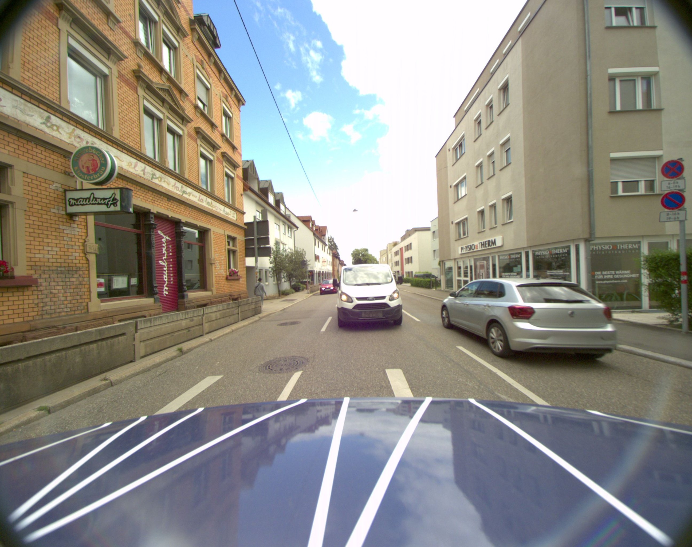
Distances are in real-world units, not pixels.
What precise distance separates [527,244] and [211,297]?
13766 millimetres

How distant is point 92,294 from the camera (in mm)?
5636

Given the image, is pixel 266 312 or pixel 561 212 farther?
pixel 266 312

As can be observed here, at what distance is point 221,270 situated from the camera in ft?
36.4

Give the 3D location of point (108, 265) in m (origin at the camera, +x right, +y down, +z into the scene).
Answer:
(-7.17, -0.32, 7.30)

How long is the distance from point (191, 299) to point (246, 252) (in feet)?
18.2

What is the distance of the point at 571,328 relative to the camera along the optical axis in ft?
9.90

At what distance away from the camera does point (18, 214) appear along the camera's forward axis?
173 inches

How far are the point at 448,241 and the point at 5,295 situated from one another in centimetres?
2074

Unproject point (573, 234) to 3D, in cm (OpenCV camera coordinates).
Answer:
(777, -142, 834)

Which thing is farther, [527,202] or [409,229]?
[409,229]

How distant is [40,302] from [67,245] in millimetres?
1245

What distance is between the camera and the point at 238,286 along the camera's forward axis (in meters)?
12.6

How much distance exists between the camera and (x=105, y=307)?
20.0 ft

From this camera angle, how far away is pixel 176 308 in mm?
8430

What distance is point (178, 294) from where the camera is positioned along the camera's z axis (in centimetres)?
853

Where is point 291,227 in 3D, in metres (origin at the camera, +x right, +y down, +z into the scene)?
(-7.29, -6.30, 31.53)

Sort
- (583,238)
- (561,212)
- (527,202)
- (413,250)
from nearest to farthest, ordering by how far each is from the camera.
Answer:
(583,238) < (561,212) < (527,202) < (413,250)

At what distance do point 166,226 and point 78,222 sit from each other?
9.54 feet

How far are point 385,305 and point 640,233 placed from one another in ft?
28.7

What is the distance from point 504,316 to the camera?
4.23 m

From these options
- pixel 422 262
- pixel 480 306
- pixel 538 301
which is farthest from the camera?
pixel 422 262

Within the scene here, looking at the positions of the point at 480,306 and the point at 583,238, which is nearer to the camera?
the point at 480,306
